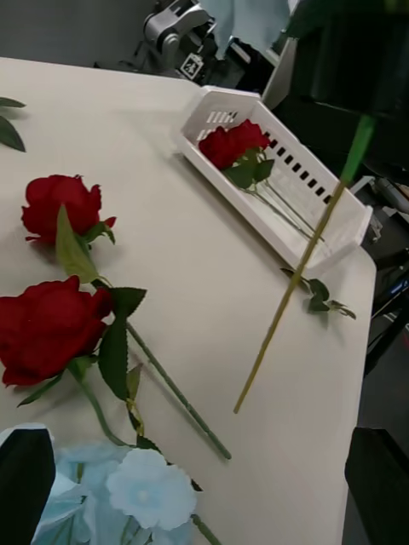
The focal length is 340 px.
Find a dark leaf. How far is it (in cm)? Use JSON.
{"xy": [37, 394], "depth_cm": 22.9}
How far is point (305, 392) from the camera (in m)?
0.42
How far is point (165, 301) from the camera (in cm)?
38.1
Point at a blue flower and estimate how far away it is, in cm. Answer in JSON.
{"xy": [146, 487], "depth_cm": 17.9}
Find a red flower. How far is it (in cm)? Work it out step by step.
Location: (37, 334)
Opposite edges: (45, 281), (62, 368)
Span in pixels = √((62 - 45)² + (368 - 281)²) = 89 px
Physical span ≈ 6.3 cm
Depth = focal length × physical span / span in pixels = 340 × 6.3 / 89 = 24.1 cm
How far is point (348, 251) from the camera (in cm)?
52.6
